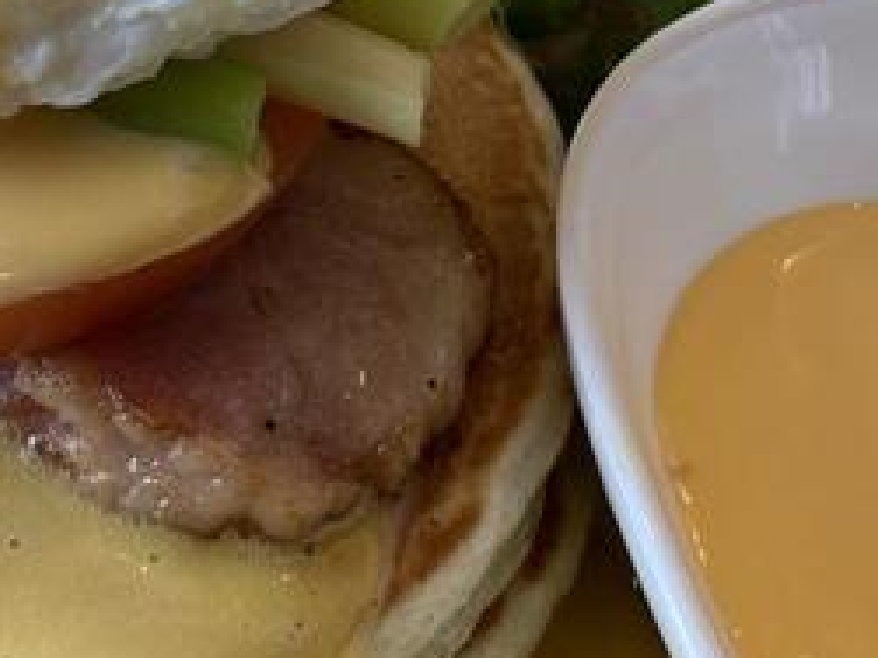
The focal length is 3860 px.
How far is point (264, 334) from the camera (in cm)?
32.1
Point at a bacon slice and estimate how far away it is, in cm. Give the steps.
Pixel: (267, 362)
Edges: (50, 467), (484, 257)
Size in pixels = √((484 - 50)² + (467 - 257)²) = 482 px
Physical size ≈ 4.0 cm
Depth = focal length × physical size / size in pixels = 3860 × 4.0 / 482 = 32.0 cm
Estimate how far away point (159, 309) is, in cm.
31.9
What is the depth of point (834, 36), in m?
0.354
